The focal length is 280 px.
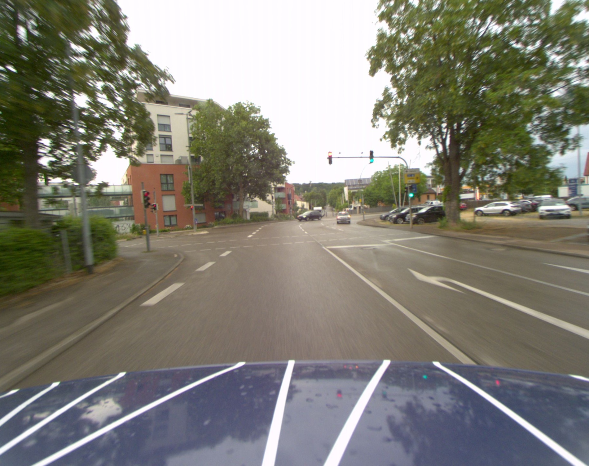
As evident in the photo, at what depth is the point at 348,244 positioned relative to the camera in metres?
14.5

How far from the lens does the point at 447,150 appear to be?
61.2 ft

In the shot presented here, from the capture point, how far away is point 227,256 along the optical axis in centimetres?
1167

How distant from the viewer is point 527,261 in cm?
849

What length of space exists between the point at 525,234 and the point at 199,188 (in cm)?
3187

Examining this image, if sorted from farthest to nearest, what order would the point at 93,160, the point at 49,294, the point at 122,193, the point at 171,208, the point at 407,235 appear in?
the point at 171,208
the point at 122,193
the point at 407,235
the point at 93,160
the point at 49,294

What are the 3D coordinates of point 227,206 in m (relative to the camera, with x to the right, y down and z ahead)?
(-10.45, -4.17, 43.79)

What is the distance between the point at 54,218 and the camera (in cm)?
1281

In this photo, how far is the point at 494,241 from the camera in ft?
41.1

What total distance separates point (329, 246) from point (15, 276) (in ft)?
36.9

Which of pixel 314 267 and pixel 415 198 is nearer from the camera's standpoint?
pixel 314 267

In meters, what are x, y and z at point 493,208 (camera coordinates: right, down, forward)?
(21.05, -2.67, 30.06)

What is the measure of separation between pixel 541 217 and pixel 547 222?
18.2 feet

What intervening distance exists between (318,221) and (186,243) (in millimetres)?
25301

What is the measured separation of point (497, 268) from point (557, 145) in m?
13.2

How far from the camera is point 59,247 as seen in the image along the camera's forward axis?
750cm

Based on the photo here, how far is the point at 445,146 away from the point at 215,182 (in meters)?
27.0

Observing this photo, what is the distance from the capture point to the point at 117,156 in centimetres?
1027

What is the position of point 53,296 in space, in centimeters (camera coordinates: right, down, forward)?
(-534, 139, 626)

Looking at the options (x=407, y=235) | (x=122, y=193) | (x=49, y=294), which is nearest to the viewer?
(x=49, y=294)

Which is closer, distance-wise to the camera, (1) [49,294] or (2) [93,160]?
(1) [49,294]

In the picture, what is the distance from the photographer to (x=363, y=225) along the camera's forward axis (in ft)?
98.2

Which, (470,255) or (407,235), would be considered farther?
(407,235)
